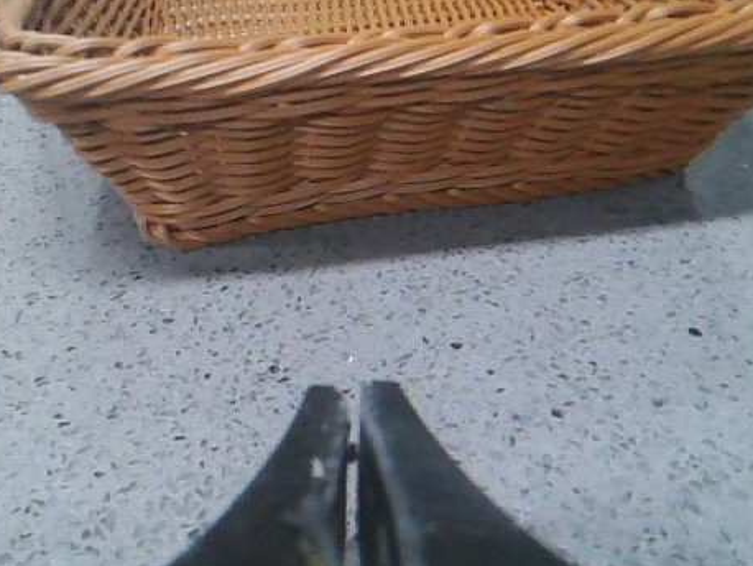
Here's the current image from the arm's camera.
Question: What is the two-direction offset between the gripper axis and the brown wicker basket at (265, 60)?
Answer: Left by 1.6 cm, up by 4.9 cm

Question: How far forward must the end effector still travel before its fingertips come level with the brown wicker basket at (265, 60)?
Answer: 8.3 cm

